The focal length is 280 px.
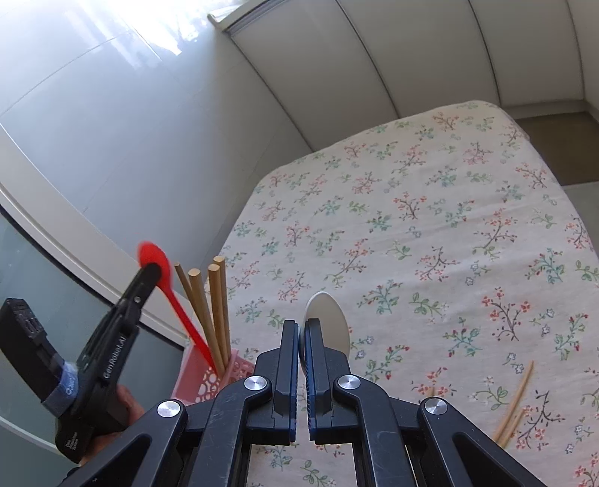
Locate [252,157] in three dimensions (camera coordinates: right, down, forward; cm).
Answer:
(-14.9, -29.2, 81.7)

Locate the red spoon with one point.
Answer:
[178, 308]

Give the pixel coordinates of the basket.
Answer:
[210,378]

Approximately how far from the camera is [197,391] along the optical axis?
10.64 inches

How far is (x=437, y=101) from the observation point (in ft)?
2.52

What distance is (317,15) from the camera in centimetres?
63.7

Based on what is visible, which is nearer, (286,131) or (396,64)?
(396,64)

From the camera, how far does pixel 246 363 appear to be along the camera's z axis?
0.854ft

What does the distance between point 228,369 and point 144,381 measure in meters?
0.25

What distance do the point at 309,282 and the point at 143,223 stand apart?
37.5cm

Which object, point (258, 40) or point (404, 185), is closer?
point (404, 185)

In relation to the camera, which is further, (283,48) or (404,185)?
(283,48)

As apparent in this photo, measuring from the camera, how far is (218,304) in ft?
0.64

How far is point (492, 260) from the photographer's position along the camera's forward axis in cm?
25.2

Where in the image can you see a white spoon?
[330,318]

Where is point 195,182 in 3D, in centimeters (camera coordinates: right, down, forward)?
(-25.7, -17.2, 63.5)

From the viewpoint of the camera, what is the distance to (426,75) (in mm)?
707

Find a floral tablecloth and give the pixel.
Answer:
(431, 225)

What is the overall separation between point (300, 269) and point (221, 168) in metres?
0.44

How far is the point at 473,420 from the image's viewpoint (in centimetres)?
17.7

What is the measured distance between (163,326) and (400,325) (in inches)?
13.96
